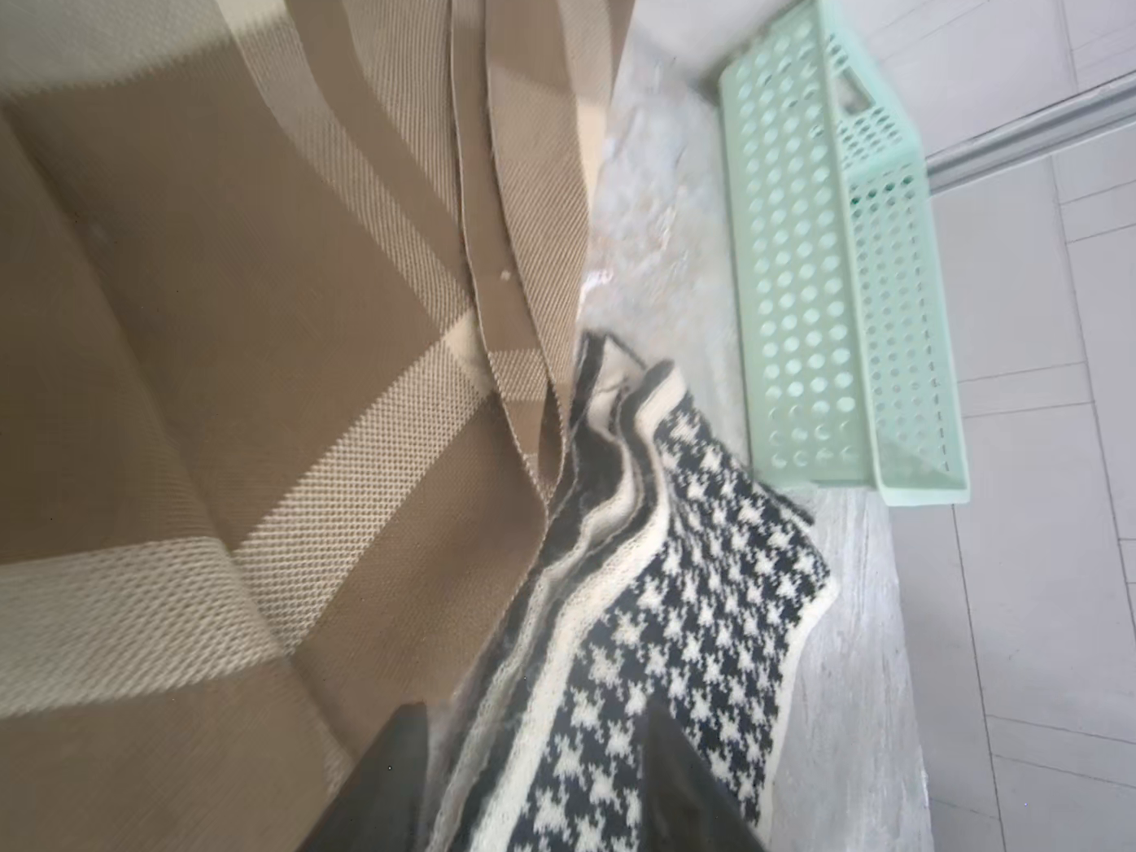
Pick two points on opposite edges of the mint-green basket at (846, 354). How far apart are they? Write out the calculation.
True size: about 31.4 cm
Opposite edges: (803, 0), (862, 485)
Apparent size = sqrt((862 - 803)^2 + (485 - 0)^2) = 489 px
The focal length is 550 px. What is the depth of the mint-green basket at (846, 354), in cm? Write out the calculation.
Depth = focal length * true size / apparent size = 550 * 31.4 / 489 = 35.3 cm
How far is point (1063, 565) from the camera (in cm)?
56.7
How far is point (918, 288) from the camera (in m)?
0.512
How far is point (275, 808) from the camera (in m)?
0.130
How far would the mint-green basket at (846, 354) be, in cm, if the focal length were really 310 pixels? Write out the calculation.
Depth = focal length * true size / apparent size = 310 * 31.4 / 489 = 19.9 cm
